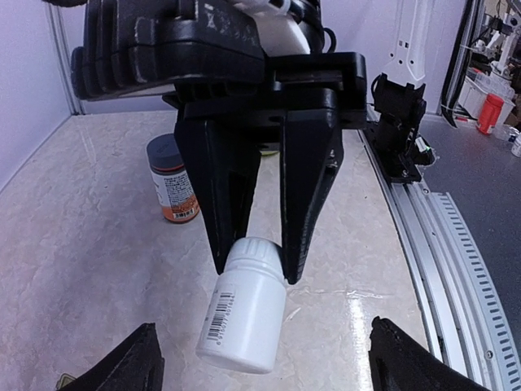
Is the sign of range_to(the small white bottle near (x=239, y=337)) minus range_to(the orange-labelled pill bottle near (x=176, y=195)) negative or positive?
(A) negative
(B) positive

A

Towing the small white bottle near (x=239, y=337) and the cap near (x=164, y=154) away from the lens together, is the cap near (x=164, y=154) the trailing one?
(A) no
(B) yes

A

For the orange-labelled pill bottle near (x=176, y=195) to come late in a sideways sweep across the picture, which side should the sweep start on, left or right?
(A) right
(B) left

A

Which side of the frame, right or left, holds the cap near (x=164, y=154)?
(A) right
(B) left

B

